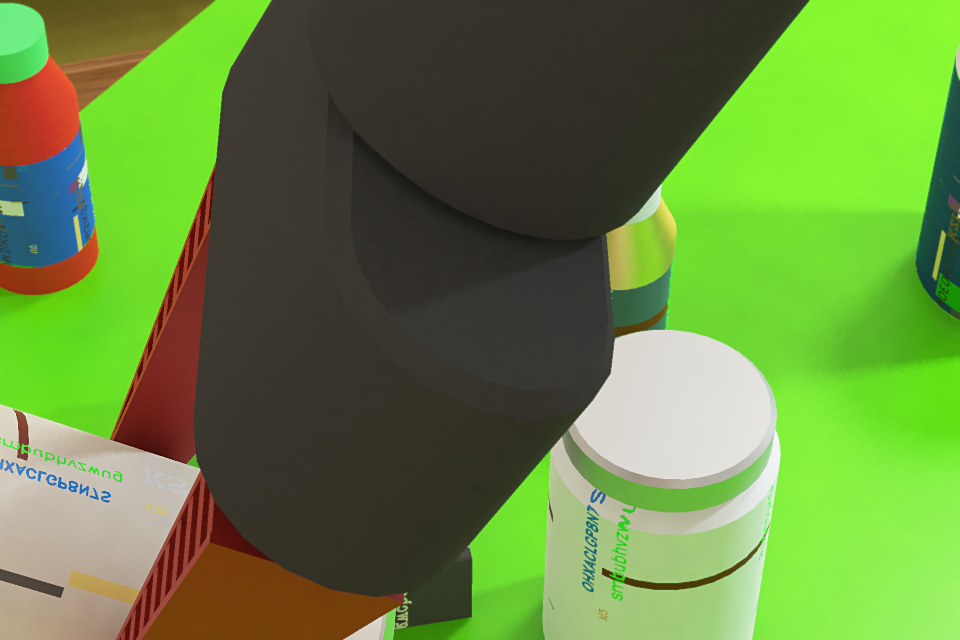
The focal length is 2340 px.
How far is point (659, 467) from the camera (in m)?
0.699
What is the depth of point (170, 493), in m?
0.511
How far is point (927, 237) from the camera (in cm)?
90.1
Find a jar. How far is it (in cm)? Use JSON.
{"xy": [663, 497], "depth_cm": 69.9}
